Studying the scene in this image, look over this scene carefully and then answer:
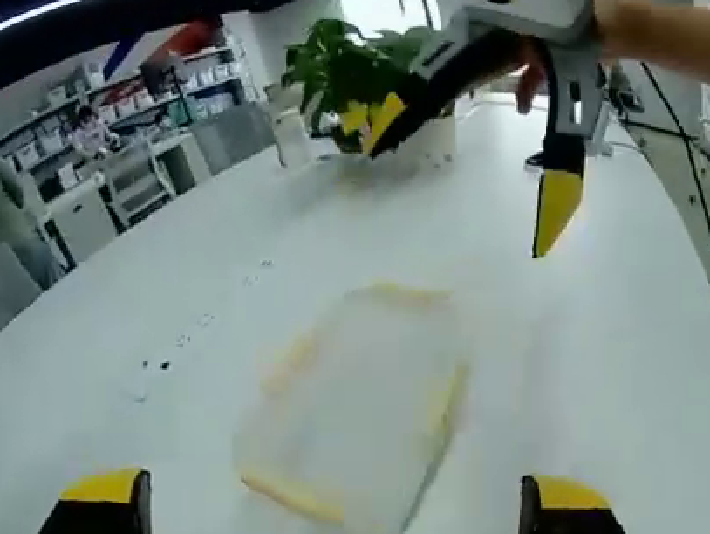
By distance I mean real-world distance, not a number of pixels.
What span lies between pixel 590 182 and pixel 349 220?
1.525ft

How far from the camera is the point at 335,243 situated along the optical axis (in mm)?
532

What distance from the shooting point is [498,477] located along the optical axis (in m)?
0.211

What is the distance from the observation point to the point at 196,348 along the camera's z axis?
1.269 feet

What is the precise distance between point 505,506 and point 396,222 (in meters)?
0.426

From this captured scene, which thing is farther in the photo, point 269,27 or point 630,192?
point 269,27

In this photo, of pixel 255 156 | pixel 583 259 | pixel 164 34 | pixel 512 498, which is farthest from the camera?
pixel 164 34

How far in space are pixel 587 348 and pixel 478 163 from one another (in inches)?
21.04

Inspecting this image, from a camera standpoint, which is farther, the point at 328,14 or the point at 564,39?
the point at 328,14

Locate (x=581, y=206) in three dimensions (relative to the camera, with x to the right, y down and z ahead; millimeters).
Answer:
(364, -106, 510)

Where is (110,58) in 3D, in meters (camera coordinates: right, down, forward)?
(-3.861, -3.562, 4.339)

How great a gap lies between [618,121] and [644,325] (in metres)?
1.173

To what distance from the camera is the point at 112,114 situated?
4.514m

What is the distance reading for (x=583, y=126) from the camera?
160mm

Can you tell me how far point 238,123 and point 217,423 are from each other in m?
2.735

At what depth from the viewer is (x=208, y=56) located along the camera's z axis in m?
5.366

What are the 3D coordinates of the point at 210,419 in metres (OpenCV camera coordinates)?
(-0.132, 0.137, 0.297)

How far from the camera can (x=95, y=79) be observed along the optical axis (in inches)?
165.46

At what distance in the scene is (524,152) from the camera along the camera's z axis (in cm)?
76.6

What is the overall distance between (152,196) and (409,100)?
295.9 cm

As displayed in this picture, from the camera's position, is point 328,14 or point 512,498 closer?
point 512,498

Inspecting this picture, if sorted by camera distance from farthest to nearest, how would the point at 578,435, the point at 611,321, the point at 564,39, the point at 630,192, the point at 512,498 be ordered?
the point at 630,192, the point at 611,321, the point at 578,435, the point at 512,498, the point at 564,39

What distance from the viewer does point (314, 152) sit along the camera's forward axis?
1.041m
